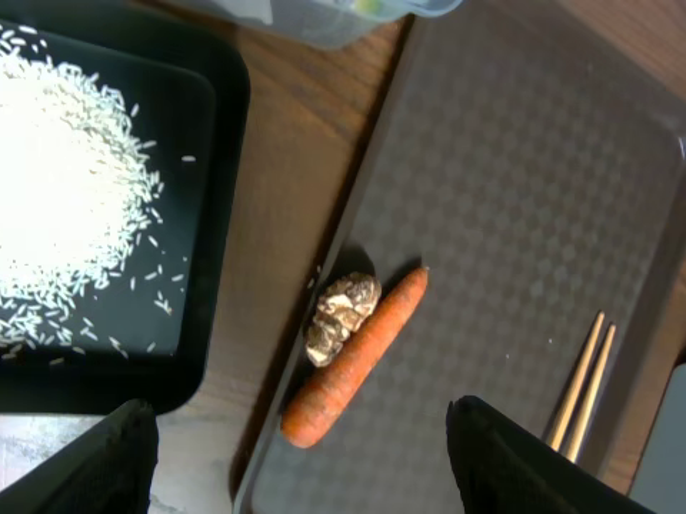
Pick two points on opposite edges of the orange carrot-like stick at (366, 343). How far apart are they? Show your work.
Actual size ≈ 13.4 cm
Edges: (289, 441), (426, 269)
Size in the image = √((426 − 289)² + (441 − 269)²) = 220 px
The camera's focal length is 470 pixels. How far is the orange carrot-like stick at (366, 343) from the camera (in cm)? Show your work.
Depth = focal length × actual size ÷ size in the image = 470 × 13.4 ÷ 220 = 28.6 cm
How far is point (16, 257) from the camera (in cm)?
23.1
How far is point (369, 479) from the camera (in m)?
0.317
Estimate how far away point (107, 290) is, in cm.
24.8
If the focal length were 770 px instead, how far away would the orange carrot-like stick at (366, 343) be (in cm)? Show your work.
Depth = focal length × actual size ÷ size in the image = 770 × 13.4 ÷ 220 = 46.9 cm
